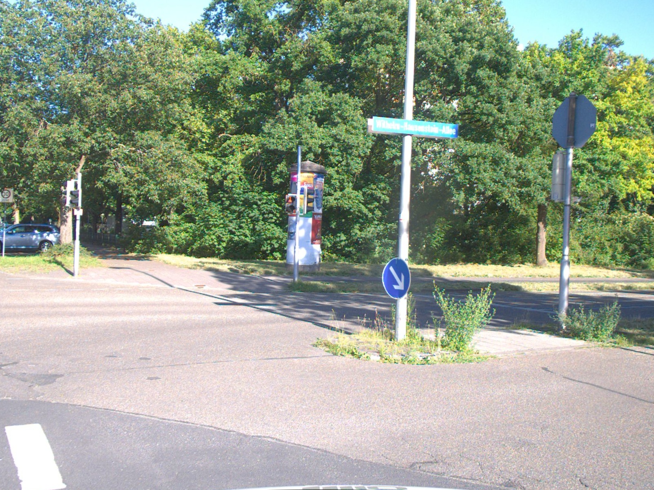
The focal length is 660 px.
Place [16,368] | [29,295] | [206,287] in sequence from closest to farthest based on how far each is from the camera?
1. [16,368]
2. [29,295]
3. [206,287]

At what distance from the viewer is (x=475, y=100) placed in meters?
29.5

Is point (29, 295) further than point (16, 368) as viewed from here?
Yes

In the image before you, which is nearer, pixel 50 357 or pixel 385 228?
pixel 50 357

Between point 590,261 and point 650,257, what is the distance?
3.84 metres

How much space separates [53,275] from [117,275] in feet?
6.77

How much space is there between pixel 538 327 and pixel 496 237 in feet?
103

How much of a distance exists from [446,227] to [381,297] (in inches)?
924

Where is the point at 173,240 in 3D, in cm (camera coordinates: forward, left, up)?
(3638, 851, 25)

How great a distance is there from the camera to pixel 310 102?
3175cm

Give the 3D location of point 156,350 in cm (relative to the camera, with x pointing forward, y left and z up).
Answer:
(861, 223, -131)

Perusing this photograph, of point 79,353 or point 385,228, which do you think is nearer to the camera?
point 79,353

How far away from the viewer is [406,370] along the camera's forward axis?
8.05 metres

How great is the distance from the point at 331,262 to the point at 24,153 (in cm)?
1364

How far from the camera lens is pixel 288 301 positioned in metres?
16.7

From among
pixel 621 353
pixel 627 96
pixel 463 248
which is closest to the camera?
pixel 621 353

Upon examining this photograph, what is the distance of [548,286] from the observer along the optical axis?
26.9 meters

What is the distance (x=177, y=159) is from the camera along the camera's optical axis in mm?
26525

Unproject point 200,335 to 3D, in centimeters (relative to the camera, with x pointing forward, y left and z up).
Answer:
(980, 189, -129)

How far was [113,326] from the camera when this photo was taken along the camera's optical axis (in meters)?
10.5

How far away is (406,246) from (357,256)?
2.89 metres

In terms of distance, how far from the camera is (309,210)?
21437mm

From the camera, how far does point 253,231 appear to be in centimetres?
3316
